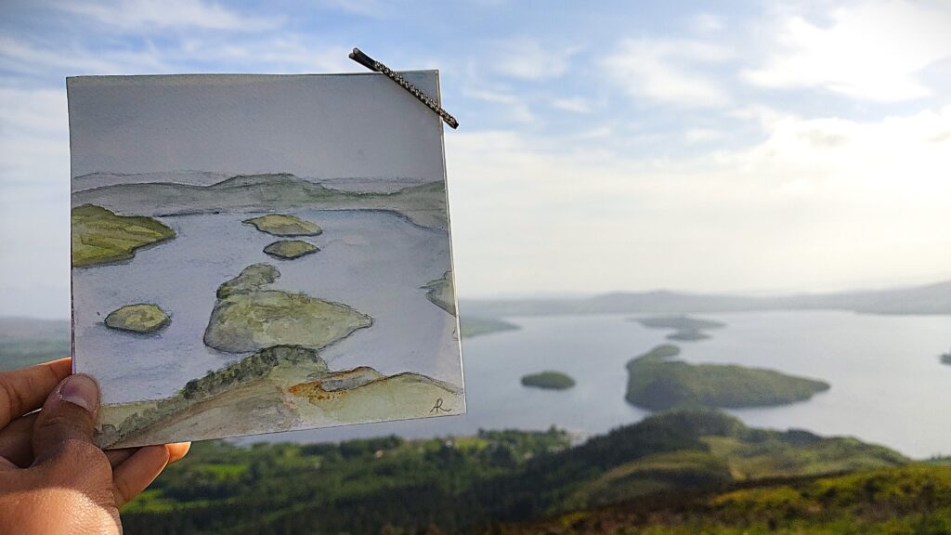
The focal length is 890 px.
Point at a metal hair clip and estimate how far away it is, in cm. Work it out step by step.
Pixel: (403, 84)
Opposite edges: (354, 50), (459, 123)
Apparent size = √((459 − 354)² + (123 − 50)²) = 128 px
True size ≈ 4.8 cm
Distance = focal length × true size ÷ apparent size = 890 × 4.8 ÷ 128 = 33.4 cm
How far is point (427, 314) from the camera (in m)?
0.335
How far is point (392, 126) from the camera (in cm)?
34.1
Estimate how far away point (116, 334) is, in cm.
31.6
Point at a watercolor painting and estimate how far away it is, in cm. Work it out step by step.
Pixel: (261, 254)
Opposite edges: (72, 202), (454, 306)
Apparent size = √((454 − 72)² + (306 − 202)²) = 396 px
True size ≈ 14.6 cm
Distance = focal length × true size ÷ apparent size = 890 × 14.6 ÷ 396 = 32.8 cm
